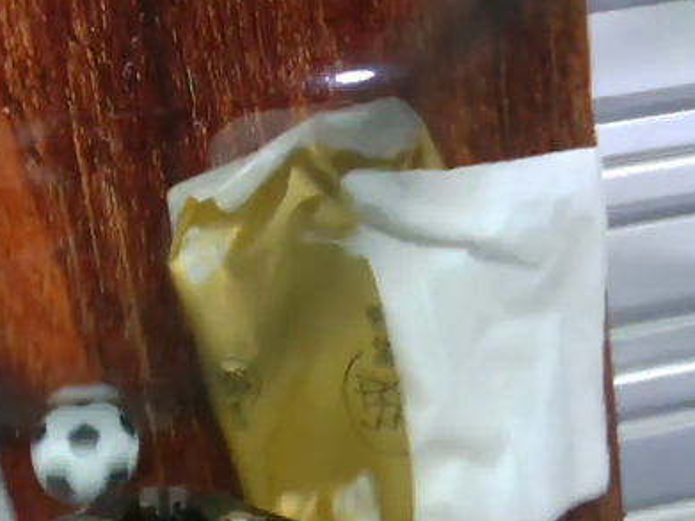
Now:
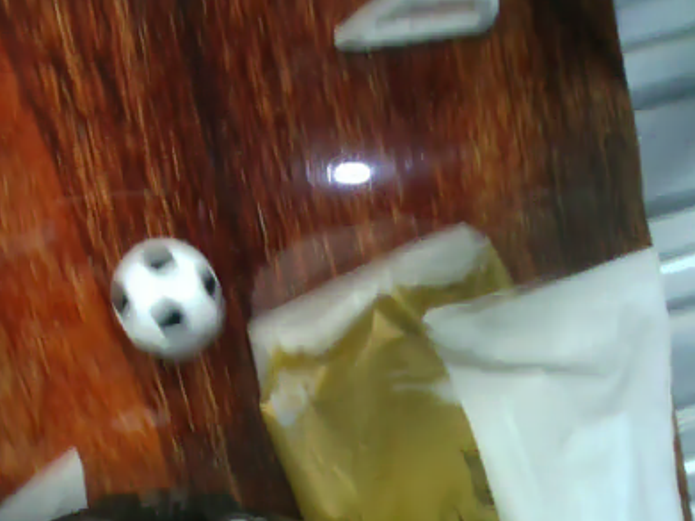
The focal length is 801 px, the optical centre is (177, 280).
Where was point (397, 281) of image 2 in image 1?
[319, 139]
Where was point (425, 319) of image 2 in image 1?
[344, 180]
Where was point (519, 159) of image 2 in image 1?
[463, 42]
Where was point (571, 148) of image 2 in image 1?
[518, 36]
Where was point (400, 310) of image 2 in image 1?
[319, 167]
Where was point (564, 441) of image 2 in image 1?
[483, 330]
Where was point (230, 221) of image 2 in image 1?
[156, 78]
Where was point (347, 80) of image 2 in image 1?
out of view
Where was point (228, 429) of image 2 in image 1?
[141, 297]
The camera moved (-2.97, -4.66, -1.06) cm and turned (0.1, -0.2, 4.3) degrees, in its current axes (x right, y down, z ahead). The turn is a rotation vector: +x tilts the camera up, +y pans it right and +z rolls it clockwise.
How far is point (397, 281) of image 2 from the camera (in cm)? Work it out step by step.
Same point in image 1: (319, 139)
Lens distortion: small
Corrected for the turn = (319, 139) rotated by (-0.1, 0.2, -4.3) degrees = (311, 130)
Disparity in y = 130 - 281 = -151 px
Pixels from centre = 130 - 280 = -150 px
Depth = (focal length * move down - pixels from centre * move ahead) / disparity = (801 * (-4.66) - (-150) * (-1.06)) / (-151) = (-3732.66 - 159) / (-151) = -3891.66 / (-151) = 25.8 cm
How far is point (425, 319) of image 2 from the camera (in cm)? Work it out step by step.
Same point in image 1: (344, 180)
Lens distortion: small
Corrected for the turn = (344, 180) rotated by (-0.1, 0.2, -4.3) degrees = (339, 169)
Disparity in y = 169 - 319 = -150 px
Pixels from centre = 169 - 280 = -111 px
Depth = (focal length * move down - pixels from centre * move ahead) / disparity = (801 * (-4.66) - (-111) * (-1.06)) / (-150) = (-3732.66 - 117.66) / (-150) = -3850.32 / (-150) = 25.7 cm
